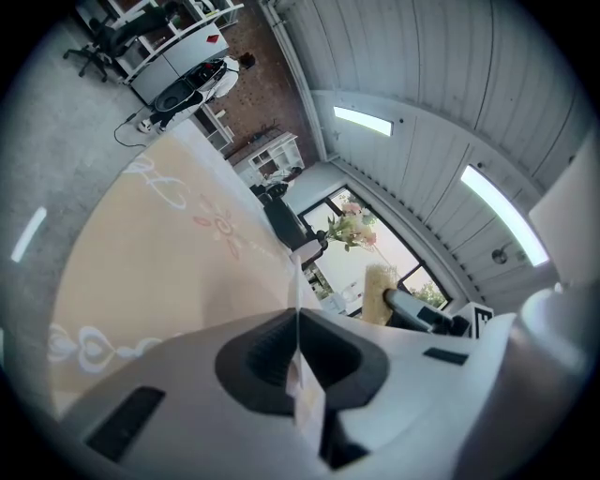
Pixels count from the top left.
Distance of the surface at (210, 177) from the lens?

roughly 0.25 m

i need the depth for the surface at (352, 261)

roughly 2.57 m

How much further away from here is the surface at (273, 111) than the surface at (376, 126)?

roughly 0.78 m

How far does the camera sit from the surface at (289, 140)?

roughly 2.70 m

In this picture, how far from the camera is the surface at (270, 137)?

roughly 2.67 m

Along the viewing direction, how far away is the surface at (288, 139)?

roughly 2.68 m

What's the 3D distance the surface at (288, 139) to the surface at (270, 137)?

roughly 0.40 m

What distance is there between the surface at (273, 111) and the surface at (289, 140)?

roughly 0.70 m

